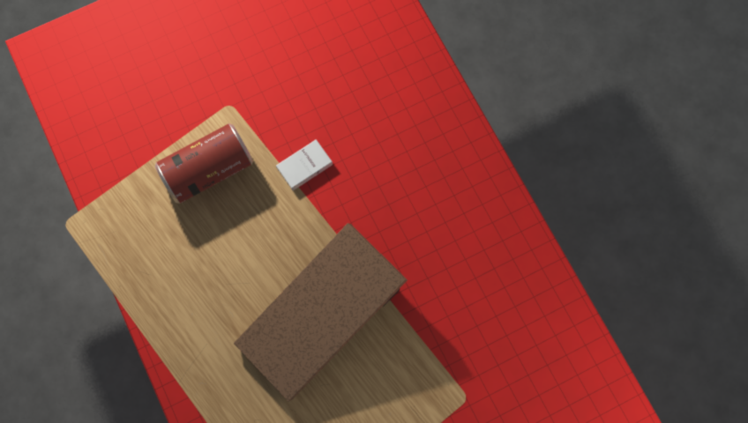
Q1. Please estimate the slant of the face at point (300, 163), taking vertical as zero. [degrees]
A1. 90 deg

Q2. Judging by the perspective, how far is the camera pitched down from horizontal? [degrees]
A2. 75 deg

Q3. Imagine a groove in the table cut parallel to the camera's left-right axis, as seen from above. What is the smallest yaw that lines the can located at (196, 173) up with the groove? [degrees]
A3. 30 deg

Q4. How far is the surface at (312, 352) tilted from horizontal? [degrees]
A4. 15 deg

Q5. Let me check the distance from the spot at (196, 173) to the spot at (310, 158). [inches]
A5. 6.4 in

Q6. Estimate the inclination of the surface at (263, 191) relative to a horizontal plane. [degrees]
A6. 0 deg

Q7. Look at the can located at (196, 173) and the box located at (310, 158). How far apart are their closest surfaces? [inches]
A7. 1.3 in

